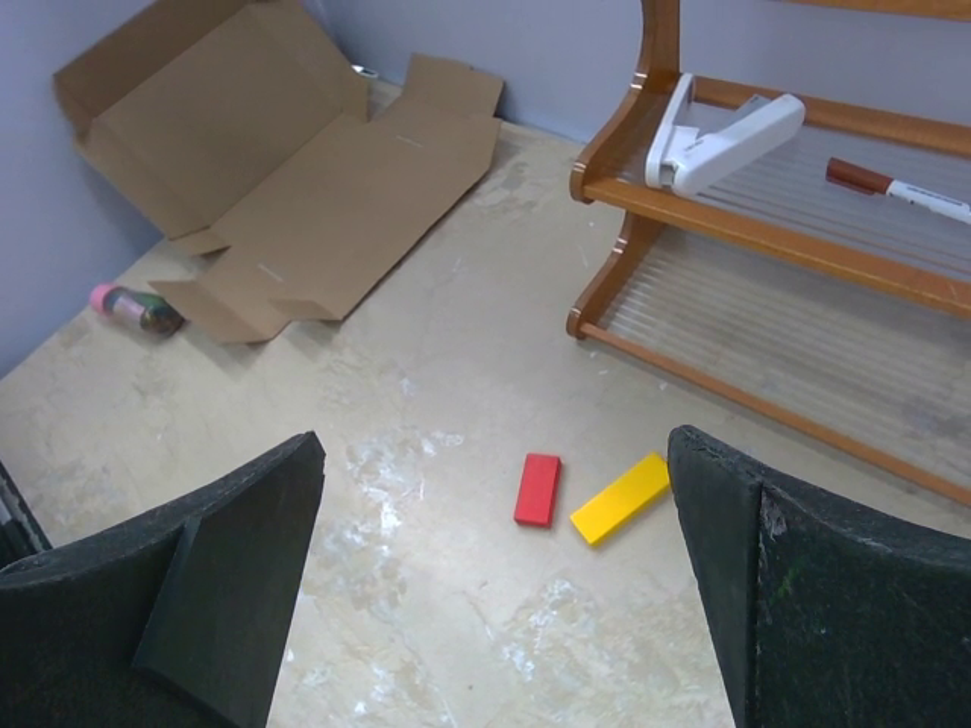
Is the gripper located left or right of the red block at (540, 470) in the camera view?
left

Should the gripper translate right or left in the image frame to decrease separation from the yellow block at (645, 481)?
right

